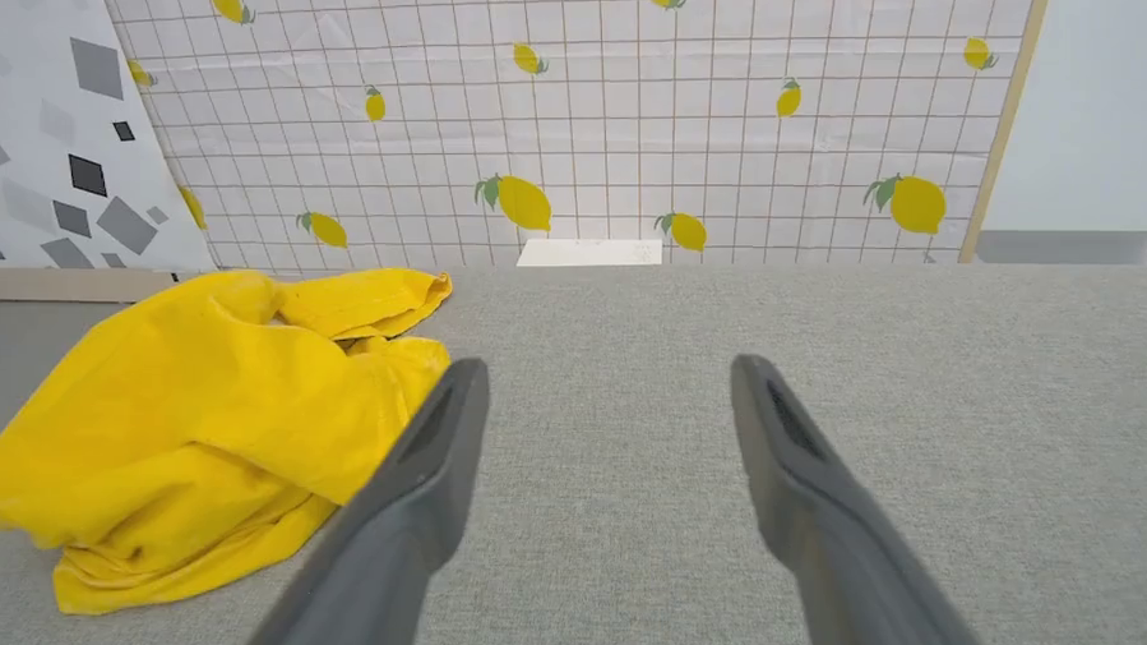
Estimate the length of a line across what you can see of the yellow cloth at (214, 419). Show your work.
Actual size ≈ 22.7 cm
Edge pixels: (52, 578), (365, 272)
Size in pixels = sqrt((365 - 52)^2 + (578 - 272)^2) = 438 px
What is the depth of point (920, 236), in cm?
94.0
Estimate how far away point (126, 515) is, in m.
0.234
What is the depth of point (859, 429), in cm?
29.9
